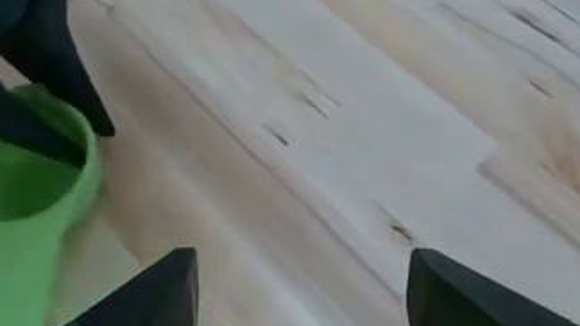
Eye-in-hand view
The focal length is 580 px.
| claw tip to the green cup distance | 21.0cm |
